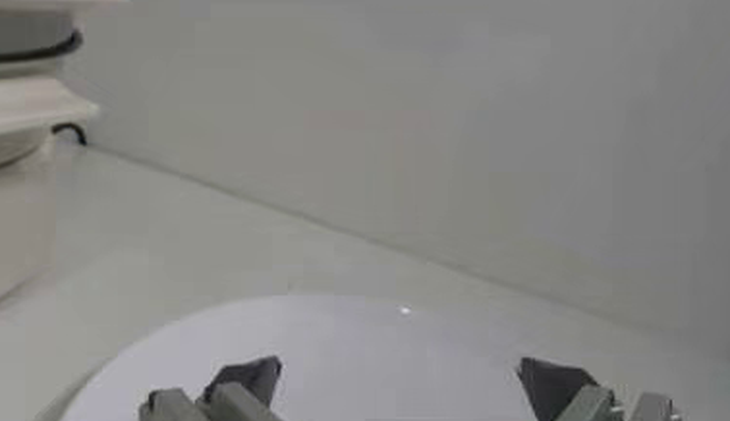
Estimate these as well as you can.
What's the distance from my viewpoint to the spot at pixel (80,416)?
10.8 inches
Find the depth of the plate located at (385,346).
16.1 inches
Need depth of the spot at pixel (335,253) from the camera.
21.6 inches
